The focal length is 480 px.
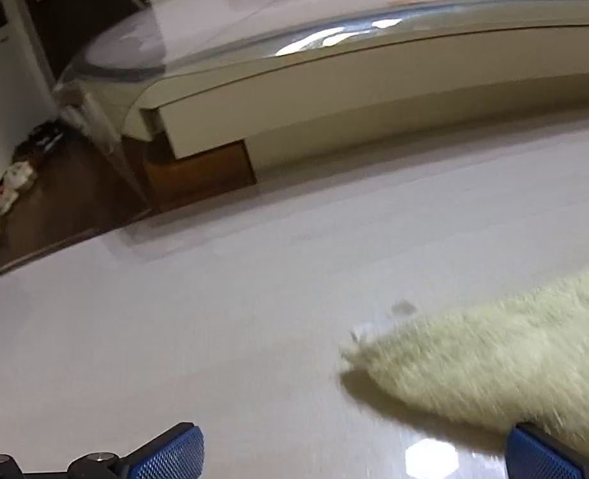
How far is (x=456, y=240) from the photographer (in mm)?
237

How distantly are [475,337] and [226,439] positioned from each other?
10.4 cm

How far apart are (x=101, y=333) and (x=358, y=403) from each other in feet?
0.495

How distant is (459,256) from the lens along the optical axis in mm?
227

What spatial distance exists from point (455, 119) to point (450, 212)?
122mm

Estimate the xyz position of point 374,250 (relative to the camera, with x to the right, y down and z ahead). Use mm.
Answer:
(42, 5, 246)

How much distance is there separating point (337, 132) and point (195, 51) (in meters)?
0.117

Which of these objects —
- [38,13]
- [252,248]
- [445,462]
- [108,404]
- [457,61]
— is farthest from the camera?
[38,13]

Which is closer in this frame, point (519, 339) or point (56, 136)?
point (519, 339)

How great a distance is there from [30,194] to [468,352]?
2622 mm

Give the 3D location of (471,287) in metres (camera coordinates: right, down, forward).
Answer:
(0.081, 0.021, 0.209)

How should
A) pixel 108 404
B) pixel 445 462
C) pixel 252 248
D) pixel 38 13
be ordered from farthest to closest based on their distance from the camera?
pixel 38 13, pixel 252 248, pixel 108 404, pixel 445 462

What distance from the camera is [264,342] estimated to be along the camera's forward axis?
0.213m

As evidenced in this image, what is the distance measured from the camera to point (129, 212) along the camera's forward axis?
0.355 m

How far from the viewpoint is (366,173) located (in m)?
0.311

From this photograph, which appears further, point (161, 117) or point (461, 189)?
point (161, 117)

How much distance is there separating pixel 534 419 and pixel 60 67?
11.843 feet

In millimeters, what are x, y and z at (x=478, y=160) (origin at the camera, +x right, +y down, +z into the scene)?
(119, -55, 295)

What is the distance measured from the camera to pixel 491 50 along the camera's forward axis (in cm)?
30.5

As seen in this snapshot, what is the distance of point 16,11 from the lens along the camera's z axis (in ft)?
8.604

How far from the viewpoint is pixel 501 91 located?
13.04 inches

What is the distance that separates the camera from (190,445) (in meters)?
0.122
